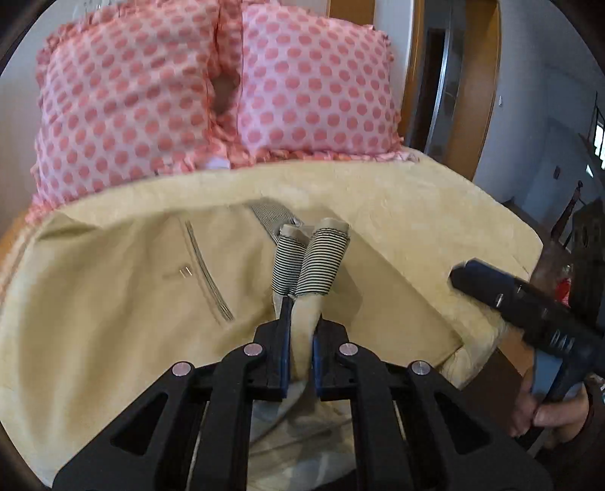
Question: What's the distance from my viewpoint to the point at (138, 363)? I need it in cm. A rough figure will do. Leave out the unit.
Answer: 10

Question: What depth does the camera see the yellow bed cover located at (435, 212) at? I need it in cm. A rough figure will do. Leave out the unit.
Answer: 33

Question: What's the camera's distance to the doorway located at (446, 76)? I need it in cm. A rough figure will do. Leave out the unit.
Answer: 102

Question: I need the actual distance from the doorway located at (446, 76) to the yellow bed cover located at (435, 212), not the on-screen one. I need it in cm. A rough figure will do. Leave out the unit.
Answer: 150

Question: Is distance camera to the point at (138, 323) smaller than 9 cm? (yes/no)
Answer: No

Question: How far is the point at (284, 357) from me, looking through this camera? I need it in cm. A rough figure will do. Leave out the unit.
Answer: 7

